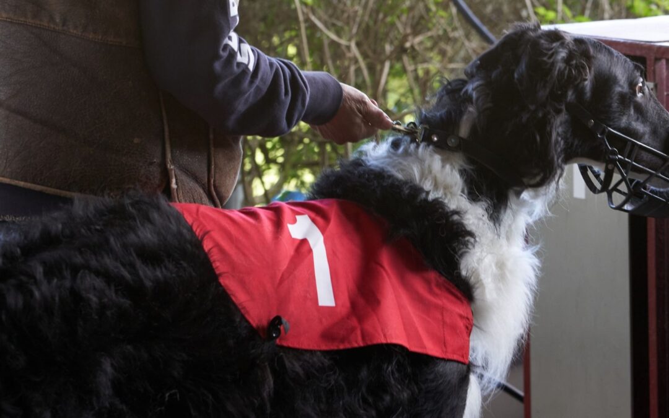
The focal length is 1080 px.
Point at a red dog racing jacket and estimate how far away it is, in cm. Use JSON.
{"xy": [332, 277], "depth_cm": 155.5}
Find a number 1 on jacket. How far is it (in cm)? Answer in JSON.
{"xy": [319, 257], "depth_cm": 156.2}
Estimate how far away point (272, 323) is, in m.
1.486
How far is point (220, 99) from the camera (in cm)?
153.7
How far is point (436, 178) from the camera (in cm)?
169.1
